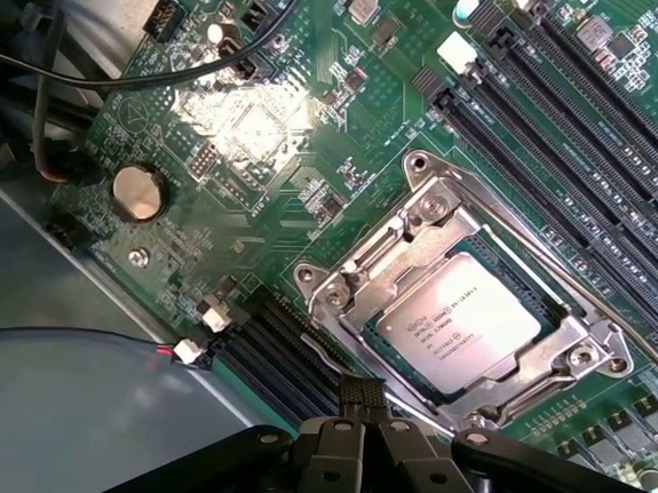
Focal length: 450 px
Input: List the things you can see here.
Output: A motherboard, a processor in a socket, memory slots, a coin cell battery, cables, screws and a black gripper.
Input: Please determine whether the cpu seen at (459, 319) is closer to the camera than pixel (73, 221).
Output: Yes
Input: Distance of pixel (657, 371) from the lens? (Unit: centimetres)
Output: The camera is 14.3 centimeters from pixel (657, 371).
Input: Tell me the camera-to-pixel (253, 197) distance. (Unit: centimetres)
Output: It's about 15.8 centimeters away.
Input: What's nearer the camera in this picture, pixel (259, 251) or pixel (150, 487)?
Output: Looks like pixel (150, 487).
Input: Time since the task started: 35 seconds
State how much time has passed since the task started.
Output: 35 seconds
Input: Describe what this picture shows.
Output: A robot gripper is positioned over a green computer motherboard with a processor seated in its metal socket frame.
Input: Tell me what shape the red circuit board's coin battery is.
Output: Round, but the board is green.
